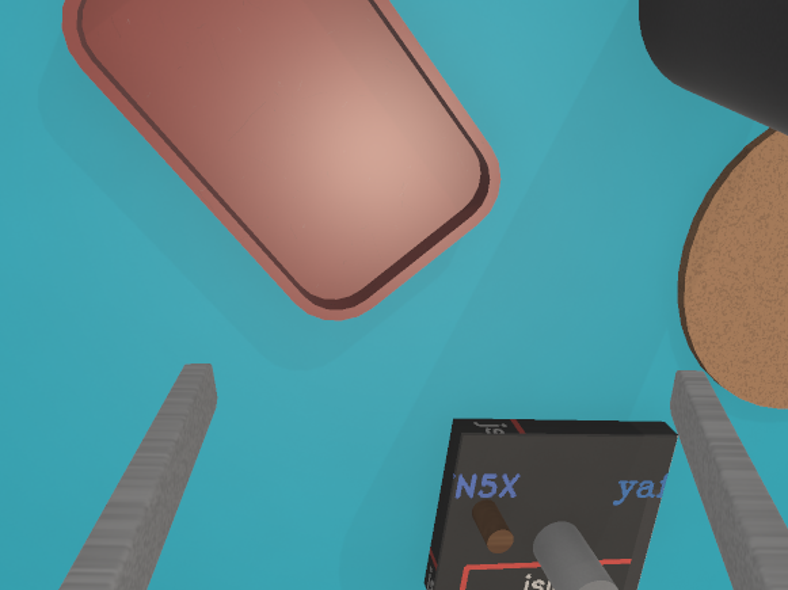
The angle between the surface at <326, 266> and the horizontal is 0 deg.
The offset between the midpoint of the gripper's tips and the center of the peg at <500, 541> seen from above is 89 mm.
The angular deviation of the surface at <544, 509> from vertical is 90 deg.
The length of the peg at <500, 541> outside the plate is 15 mm.
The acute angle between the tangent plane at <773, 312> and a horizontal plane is 0 deg.
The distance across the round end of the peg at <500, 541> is 8 mm.
